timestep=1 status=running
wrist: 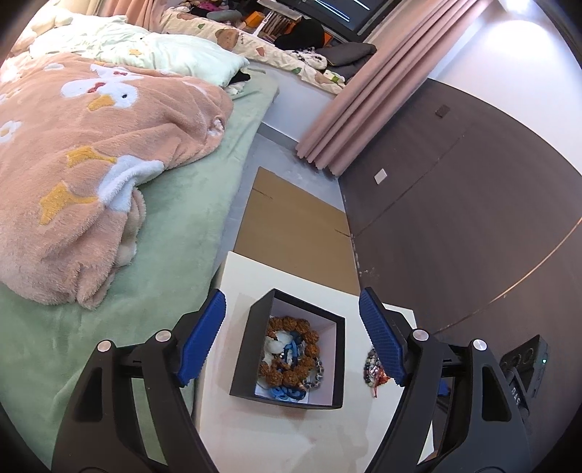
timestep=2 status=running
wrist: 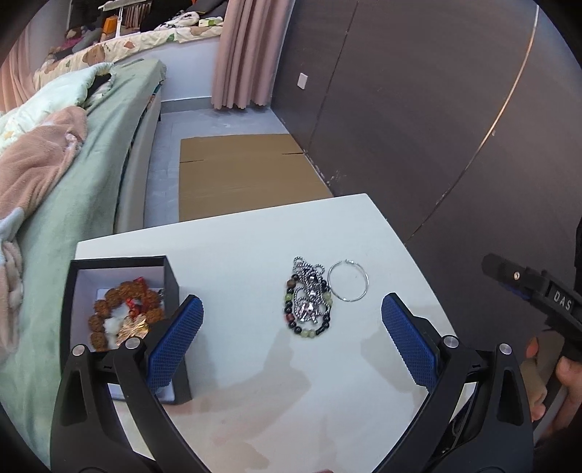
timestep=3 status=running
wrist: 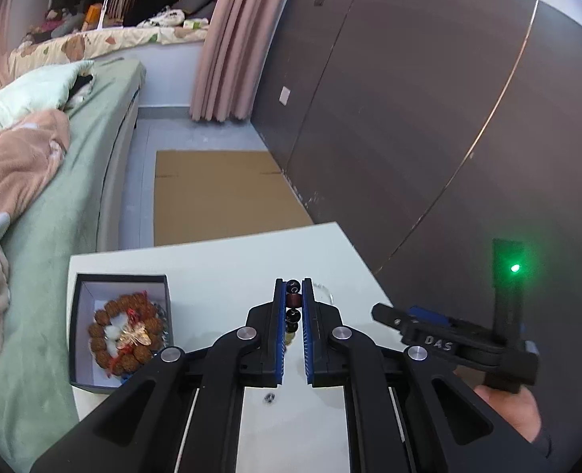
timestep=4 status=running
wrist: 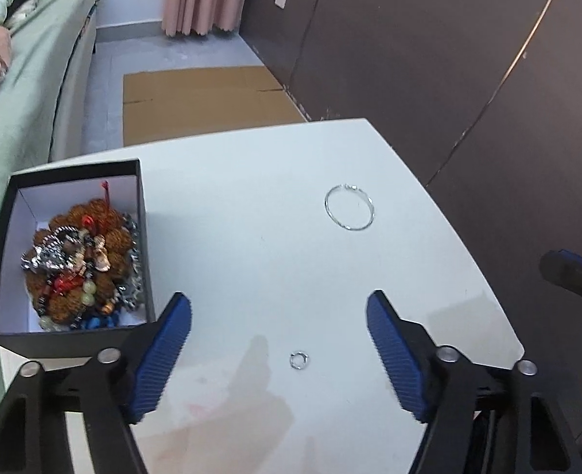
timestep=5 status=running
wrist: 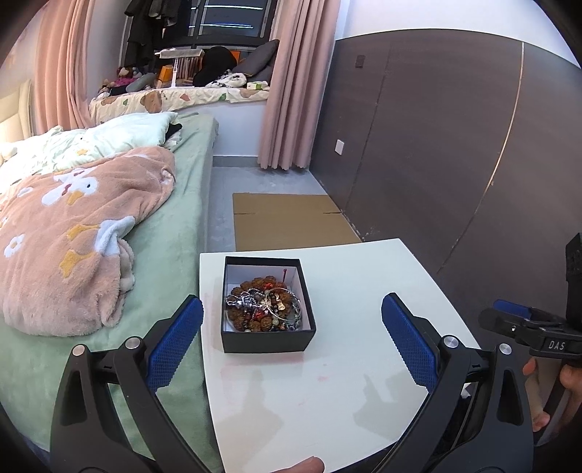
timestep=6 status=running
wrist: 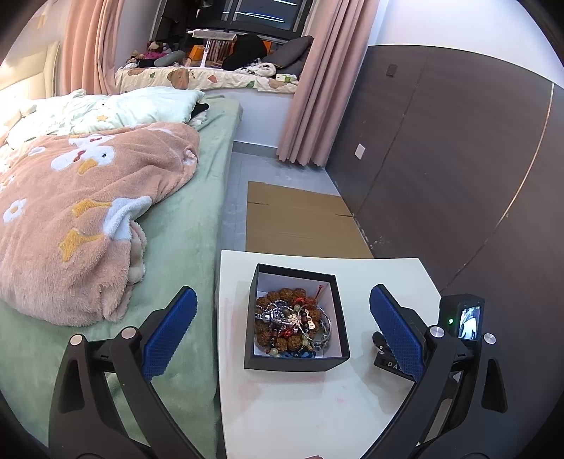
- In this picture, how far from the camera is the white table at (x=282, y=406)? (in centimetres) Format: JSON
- {"answer_cm": 18.0}
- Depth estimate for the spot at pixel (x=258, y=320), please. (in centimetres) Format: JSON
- {"answer_cm": 24.2}
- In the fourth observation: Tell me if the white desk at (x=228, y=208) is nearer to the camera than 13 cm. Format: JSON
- {"answer": false}
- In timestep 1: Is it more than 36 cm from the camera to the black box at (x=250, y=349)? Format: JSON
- {"answer": false}
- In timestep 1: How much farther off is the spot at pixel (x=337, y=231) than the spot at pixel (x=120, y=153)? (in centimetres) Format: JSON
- {"answer_cm": 117.4}
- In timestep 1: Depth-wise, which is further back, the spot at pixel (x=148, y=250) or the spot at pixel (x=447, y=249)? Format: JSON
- {"answer": "spot at pixel (x=447, y=249)"}
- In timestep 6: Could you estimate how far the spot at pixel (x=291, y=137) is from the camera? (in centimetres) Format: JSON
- {"answer_cm": 153.2}
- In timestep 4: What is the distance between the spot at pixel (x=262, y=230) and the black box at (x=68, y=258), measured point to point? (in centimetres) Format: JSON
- {"answer_cm": 15.5}
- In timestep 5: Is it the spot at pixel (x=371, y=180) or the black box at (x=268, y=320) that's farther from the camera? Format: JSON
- {"answer": "spot at pixel (x=371, y=180)"}
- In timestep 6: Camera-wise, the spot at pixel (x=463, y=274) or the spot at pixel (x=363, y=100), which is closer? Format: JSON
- {"answer": "spot at pixel (x=463, y=274)"}
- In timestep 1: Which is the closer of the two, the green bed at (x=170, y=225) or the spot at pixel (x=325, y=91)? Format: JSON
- {"answer": "green bed at (x=170, y=225)"}
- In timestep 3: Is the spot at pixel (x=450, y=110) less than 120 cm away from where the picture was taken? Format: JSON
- {"answer": true}
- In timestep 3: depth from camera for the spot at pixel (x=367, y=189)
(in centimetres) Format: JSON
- {"answer_cm": 83.1}
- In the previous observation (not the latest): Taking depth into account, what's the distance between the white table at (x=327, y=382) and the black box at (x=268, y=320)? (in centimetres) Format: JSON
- {"answer_cm": 11.3}
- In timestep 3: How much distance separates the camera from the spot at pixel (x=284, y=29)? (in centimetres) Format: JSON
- {"answer_cm": 113.0}
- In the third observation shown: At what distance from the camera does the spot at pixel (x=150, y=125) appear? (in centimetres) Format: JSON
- {"answer_cm": 131.6}
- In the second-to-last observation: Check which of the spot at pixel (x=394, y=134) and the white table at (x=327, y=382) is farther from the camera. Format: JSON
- {"answer": "spot at pixel (x=394, y=134)"}
